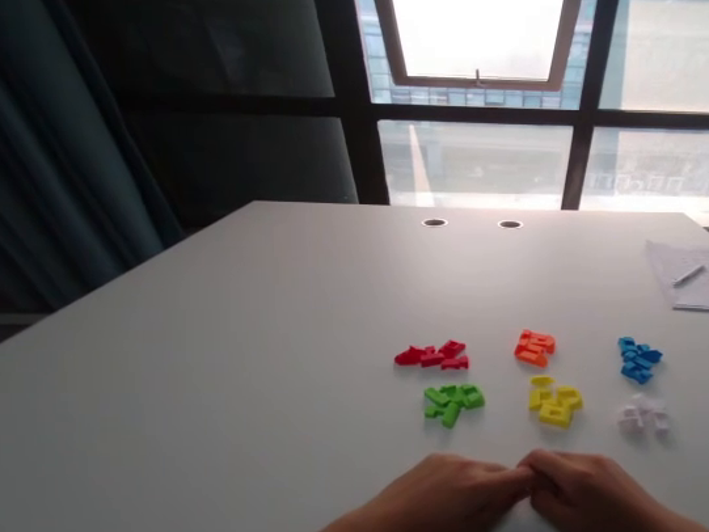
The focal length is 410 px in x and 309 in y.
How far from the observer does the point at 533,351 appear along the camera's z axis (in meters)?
0.512

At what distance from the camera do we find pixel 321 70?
1.515 meters

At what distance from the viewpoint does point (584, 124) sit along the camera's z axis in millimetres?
1329

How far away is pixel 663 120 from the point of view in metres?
1.295

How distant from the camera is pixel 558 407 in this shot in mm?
416

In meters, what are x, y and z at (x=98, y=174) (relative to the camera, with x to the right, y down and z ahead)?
(-0.763, -0.394, 1.740)

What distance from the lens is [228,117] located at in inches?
67.36

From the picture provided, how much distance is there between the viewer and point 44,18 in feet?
4.914

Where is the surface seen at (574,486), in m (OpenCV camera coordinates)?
(0.171, 0.241, 0.289)

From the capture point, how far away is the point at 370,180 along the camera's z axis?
5.618ft

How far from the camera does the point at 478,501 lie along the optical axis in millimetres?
321
